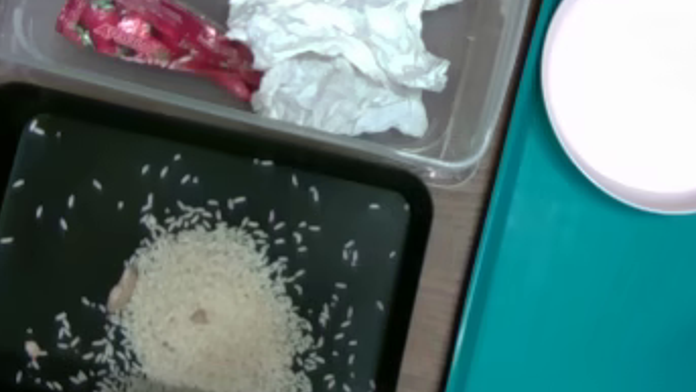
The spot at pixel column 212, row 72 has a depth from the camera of 0.43 meters.
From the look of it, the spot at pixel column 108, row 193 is 0.44 meters from the camera.
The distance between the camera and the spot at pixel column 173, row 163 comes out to 0.44 meters.
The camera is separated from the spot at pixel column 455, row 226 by 0.44 meters.
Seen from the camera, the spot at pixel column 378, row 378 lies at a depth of 0.43 meters.
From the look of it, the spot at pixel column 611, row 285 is 0.44 meters from the camera.
